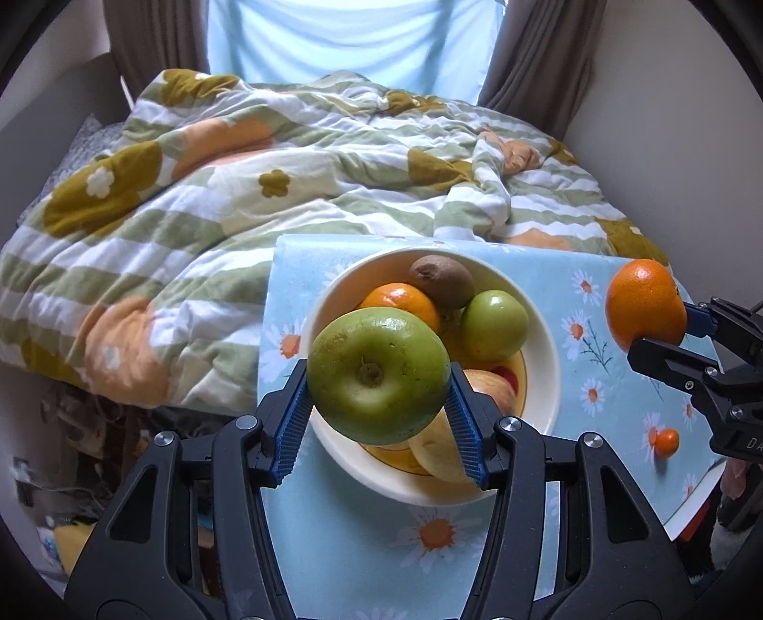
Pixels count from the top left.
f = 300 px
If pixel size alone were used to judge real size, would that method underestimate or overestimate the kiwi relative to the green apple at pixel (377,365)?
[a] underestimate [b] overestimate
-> [a] underestimate
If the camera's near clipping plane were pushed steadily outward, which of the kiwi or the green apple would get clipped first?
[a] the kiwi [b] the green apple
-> [b] the green apple
